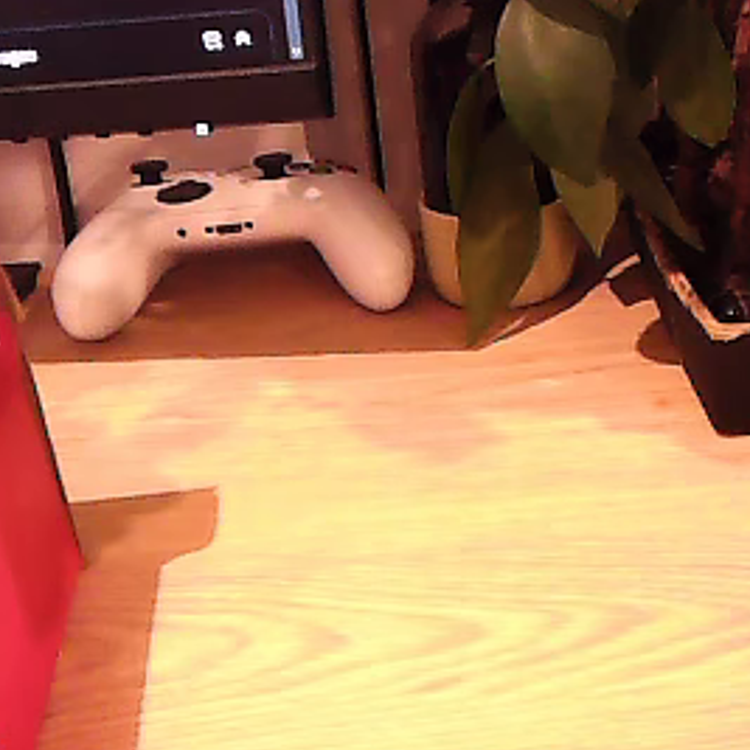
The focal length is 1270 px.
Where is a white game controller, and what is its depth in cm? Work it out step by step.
Pixel: (287, 200)
Endpoints: (62, 255), (400, 222)
Apparent size = sqrt((400 - 62)**2 + (255 - 222)**2) = 340 px
Actual size ~ 15.0 cm
Distance from the camera = focal length * actual size / apparent size = 1270 * 15.0 / 340 = 56.0 cm
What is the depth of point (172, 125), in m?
0.437
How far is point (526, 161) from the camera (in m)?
0.494
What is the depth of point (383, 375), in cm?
51.0
